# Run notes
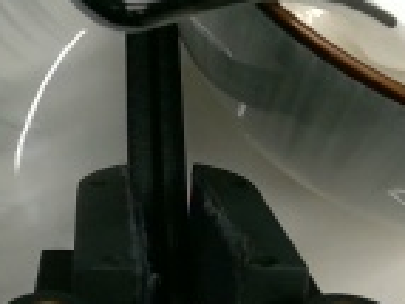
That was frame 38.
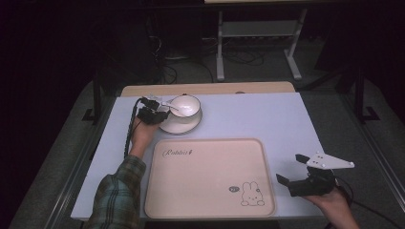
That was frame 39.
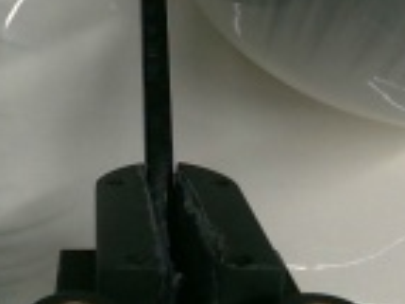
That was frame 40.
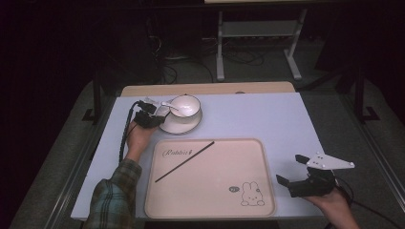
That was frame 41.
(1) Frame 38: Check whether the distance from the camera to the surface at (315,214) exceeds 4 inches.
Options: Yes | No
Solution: Yes
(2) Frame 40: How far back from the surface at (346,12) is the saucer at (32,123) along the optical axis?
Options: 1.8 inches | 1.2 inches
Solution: 1.8 inches
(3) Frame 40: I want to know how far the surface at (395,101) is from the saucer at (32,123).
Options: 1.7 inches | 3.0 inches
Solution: 3.0 inches
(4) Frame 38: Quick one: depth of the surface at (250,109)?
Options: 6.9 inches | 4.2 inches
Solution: 4.2 inches
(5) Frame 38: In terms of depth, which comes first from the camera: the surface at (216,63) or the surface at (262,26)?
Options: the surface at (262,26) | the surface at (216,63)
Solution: the surface at (262,26)
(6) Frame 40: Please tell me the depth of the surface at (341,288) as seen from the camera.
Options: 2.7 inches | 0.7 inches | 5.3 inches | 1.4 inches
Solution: 5.3 inches
